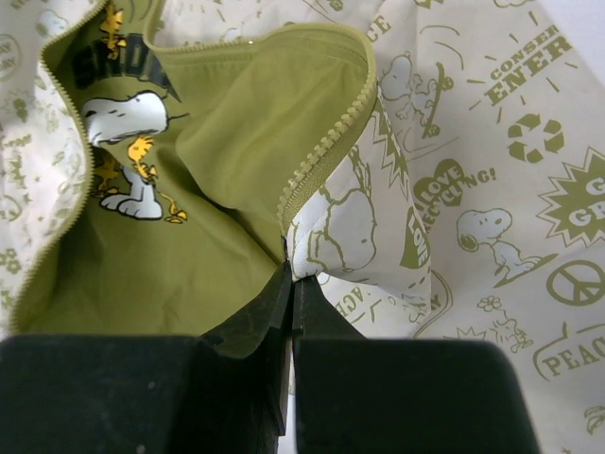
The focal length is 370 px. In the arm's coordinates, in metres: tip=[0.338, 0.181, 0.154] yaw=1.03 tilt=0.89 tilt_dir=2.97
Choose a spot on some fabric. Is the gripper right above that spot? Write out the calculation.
Fabric: pixel (463, 194)
Spot straight below the gripper: (400, 231)
Gap right in the image ≈ 0.054 m
Gap up in the image ≈ 0.035 m
Image right, in the arm's axes = (cos(yaw), sin(yaw)) = (cos(1.03), sin(1.03)) = (0.515, 0.857)
Image up, in the arm's axes = (-sin(yaw), cos(yaw)) = (-0.857, 0.515)
Move = gap right × image right + gap up × image up = 0.054 × (0.515, 0.857) + 0.035 × (-0.857, 0.515) = (-0.002, 0.064) m
Target = tip + move = (0.338, 0.181) + (-0.002, 0.064) = (0.336, 0.245) m
Length of the move = √((-0.002)² + 0.064²) = 0.064 m
Lined up (within 0.02 m)? 0.064 ≥ 0.02, so no
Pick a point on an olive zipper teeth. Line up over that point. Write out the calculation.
Olive zipper teeth: pixel (58, 38)
Spot straight below the gripper: (400, 231)
Gap right in the image ≈ -0.277 m
Gap up in the image ≈ 0.173 m
Image right, in the arm's axes = (cos(yaw), sin(yaw)) = (cos(1.03), sin(1.03)) = (0.515, 0.857)
Image up, in the arm's axes = (-sin(yaw), cos(yaw)) = (-0.857, 0.515)
Move = gap right × image right + gap up × image up = -0.277 × (0.515, 0.857) + 0.173 × (-0.857, 0.515) = (-0.291, -0.148) m
Target = tip + move = (0.338, 0.181) + (-0.291, -0.148) = (0.047, 0.033) m
Length of the move = √((-0.291)² + (-0.148)²) = 0.326 m
Already lined up (within 0.02 m)? 0.326 ≥ 0.02, so no
